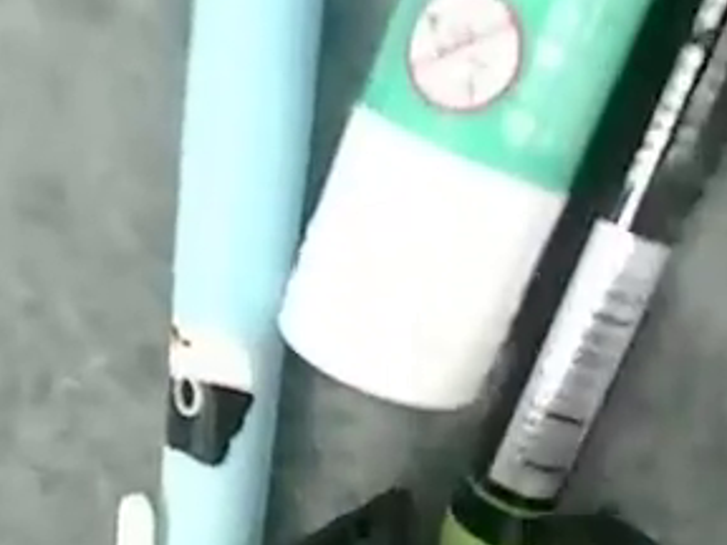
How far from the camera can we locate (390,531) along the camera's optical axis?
0.372 feet

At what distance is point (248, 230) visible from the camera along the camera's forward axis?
4.14 inches

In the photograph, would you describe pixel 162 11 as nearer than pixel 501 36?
No

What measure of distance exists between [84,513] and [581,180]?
6.4 centimetres

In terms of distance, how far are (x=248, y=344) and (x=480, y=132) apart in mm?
32

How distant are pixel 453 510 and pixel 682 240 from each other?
37mm

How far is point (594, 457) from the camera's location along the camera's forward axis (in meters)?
0.115

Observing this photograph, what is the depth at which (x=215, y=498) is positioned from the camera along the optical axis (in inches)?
4.43

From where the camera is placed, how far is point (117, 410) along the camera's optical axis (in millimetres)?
121

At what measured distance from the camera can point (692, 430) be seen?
0.372 ft

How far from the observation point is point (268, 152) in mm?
103

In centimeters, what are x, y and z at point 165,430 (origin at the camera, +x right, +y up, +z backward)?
(-1.9, -1.6, -11.5)

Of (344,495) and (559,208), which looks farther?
(344,495)

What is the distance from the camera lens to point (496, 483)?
0.373 feet

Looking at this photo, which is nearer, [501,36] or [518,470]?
[501,36]

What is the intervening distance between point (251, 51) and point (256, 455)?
3.8cm

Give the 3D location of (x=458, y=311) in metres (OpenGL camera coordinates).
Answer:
(0.008, -0.003, -0.096)

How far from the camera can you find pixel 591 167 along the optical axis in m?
0.103

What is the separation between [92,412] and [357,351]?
0.122 feet

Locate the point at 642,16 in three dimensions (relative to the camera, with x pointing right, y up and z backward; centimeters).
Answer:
(2.2, 2.1, -9.1)
